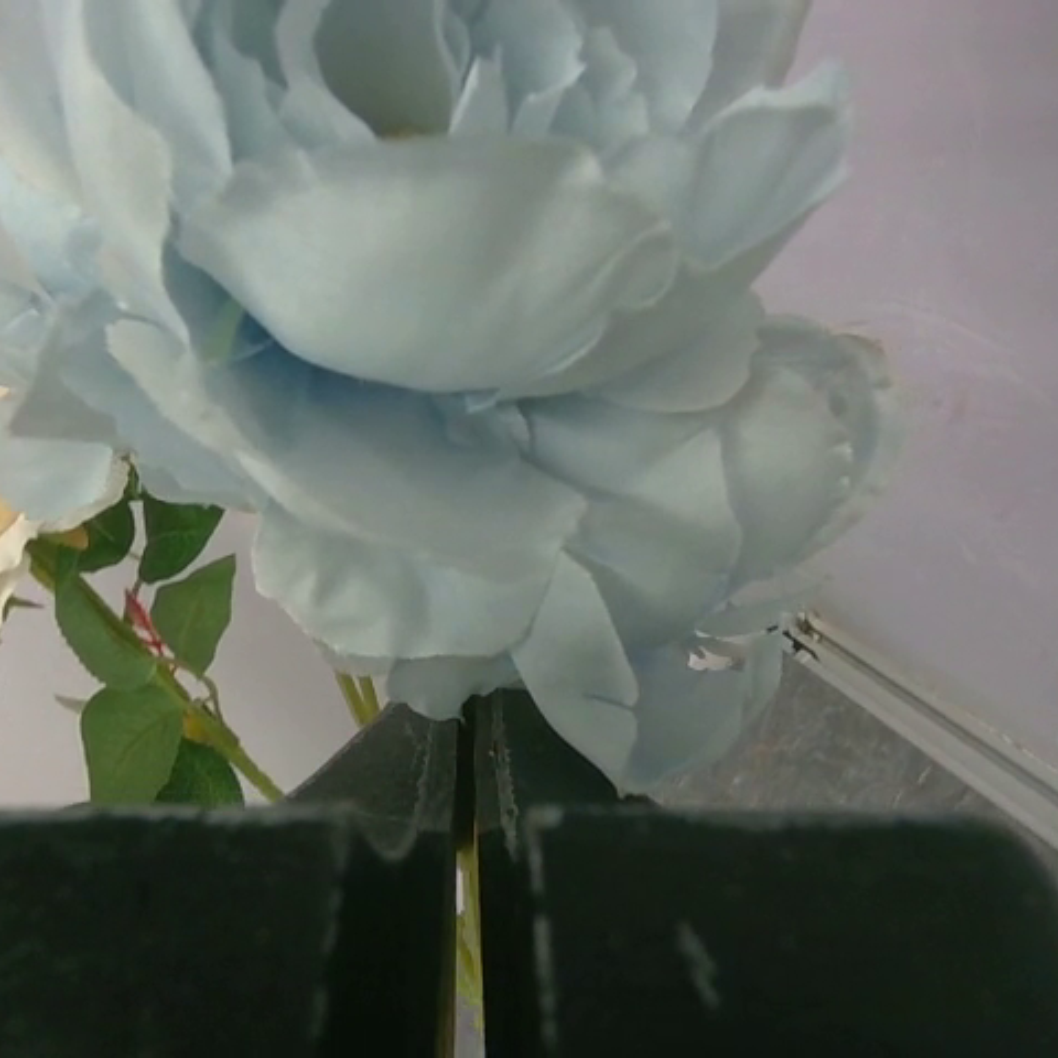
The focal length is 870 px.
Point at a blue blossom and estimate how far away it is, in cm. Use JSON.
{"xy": [391, 274], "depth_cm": 6.9}
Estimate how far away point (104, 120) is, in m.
0.070
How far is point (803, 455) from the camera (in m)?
0.087
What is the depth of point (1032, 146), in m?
0.249
